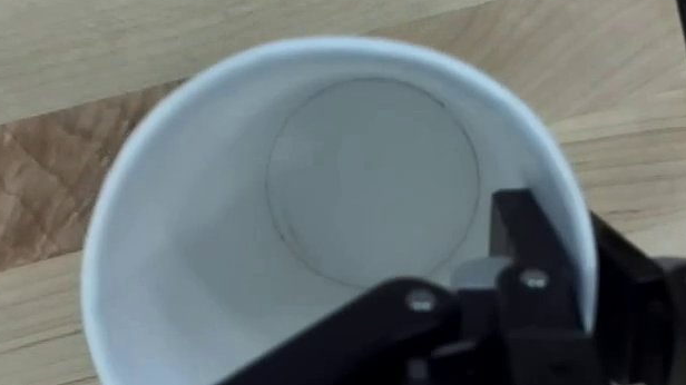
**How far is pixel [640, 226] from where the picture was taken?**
26.4 centimetres

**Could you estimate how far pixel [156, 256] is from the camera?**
17.8 centimetres

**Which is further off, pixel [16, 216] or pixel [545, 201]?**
pixel [16, 216]

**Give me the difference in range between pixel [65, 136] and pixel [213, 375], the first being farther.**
7.0 centimetres

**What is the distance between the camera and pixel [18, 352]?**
25.7 centimetres

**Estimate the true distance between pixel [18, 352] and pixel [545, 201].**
17.7 centimetres

